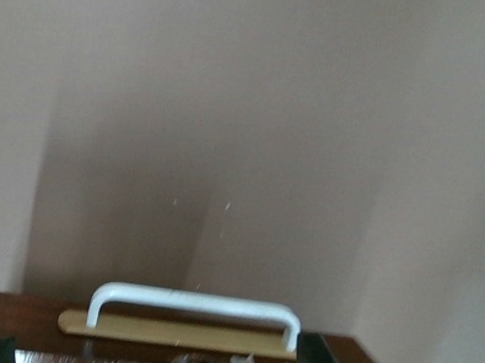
### How far does the handle seen at x=193, y=305 lie from the point of view of this shot? Use metres. Use a full sentence.
The distance between the lens and the handle seen at x=193, y=305 is 0.354 m.

### The gripper needs to line up with the handle seen at x=193, y=305; what side-to-side move does that take? Use metres. Use a full sentence.
Compared with the fingertips, the handle seen at x=193, y=305 sits off to the side by 0.015 m right.

